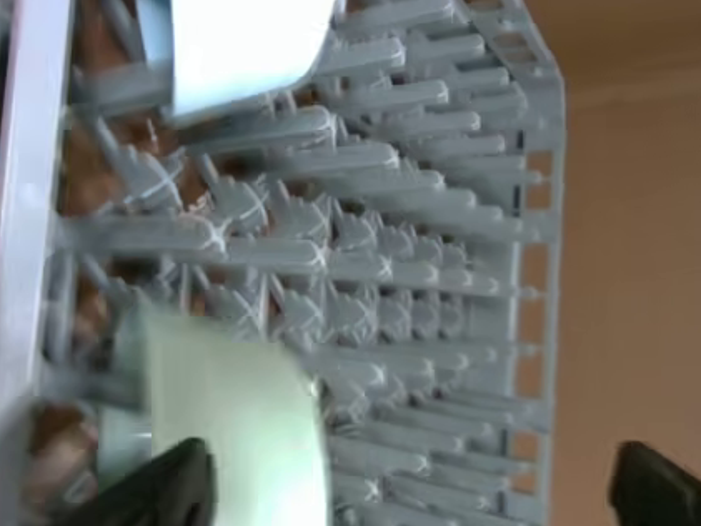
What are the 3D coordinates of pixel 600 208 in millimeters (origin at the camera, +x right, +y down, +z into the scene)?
(314, -68, 647)

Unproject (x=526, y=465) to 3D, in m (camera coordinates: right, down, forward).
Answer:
(0.162, 0.185, 0.476)

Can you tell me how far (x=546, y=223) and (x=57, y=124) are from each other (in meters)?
0.478

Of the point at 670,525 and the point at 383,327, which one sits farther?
the point at 383,327

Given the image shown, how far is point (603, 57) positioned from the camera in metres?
0.604

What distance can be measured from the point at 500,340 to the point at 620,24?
13.96 inches

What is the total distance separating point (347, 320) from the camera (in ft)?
1.188

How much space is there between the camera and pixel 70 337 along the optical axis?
0.218 m

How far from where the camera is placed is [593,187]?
655 millimetres

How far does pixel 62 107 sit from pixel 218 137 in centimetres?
12.7

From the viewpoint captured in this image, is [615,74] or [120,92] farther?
[615,74]

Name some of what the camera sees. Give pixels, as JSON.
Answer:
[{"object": "pale green cup", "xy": [245, 445]}]

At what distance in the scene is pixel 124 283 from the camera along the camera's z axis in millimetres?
231

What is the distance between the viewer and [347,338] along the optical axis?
0.376 metres

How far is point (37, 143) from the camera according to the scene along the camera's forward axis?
12.1 cm

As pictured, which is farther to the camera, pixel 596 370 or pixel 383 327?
pixel 596 370

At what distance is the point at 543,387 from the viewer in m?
0.514

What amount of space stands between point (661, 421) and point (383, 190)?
1.503 ft
